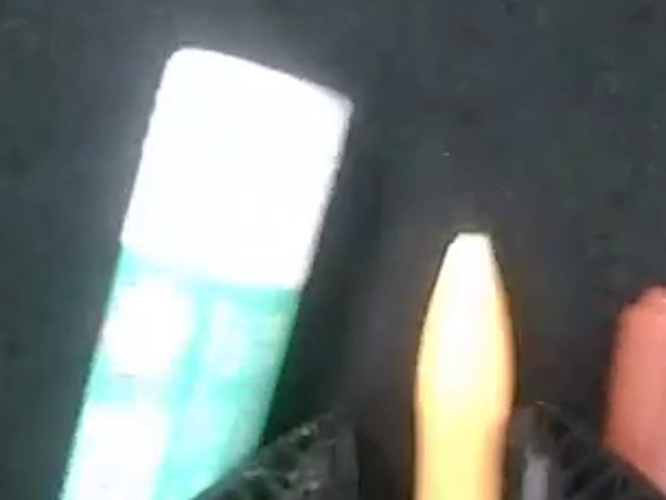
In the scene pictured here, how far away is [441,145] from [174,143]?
3.2 centimetres

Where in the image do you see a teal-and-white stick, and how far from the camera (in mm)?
(200,297), 111 mm

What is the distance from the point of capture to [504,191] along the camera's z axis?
12.0 centimetres

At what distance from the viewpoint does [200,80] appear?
11.0cm

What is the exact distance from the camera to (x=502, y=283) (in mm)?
121

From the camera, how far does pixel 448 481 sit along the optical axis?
4.54 inches

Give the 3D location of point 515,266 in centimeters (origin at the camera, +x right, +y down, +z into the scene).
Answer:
(2.2, 0.2, 12.1)

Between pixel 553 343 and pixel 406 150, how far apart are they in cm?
3.0

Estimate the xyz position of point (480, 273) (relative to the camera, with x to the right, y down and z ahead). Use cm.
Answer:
(1.7, 0.3, 11.5)

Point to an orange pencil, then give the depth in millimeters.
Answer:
(463, 332), 114 millimeters

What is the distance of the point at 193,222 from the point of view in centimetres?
11.0

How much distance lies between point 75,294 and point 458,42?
56 mm

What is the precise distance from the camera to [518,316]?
121mm

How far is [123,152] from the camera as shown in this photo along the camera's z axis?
4.89 inches

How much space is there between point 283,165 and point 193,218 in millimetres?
11

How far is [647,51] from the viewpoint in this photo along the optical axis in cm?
11.7
